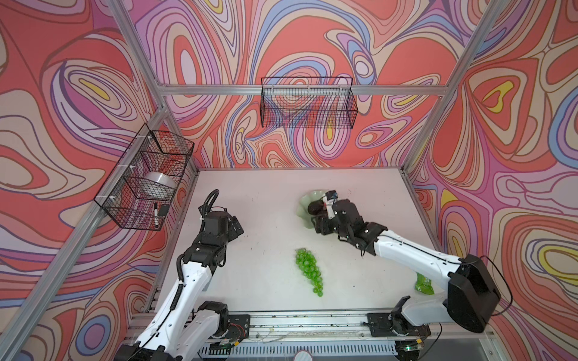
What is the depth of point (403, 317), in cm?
64.2
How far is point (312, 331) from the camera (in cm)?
74.4
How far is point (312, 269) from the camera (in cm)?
82.7
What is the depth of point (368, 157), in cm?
124.4
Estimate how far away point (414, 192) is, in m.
1.208
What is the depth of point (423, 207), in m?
1.132
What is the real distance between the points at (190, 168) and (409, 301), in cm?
116.0
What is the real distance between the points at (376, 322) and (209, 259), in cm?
60.8
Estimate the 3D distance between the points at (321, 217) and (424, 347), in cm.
52.4
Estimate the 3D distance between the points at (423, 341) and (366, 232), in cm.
45.1
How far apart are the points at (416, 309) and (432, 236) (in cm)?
54.1
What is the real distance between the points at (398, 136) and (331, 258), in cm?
71.8
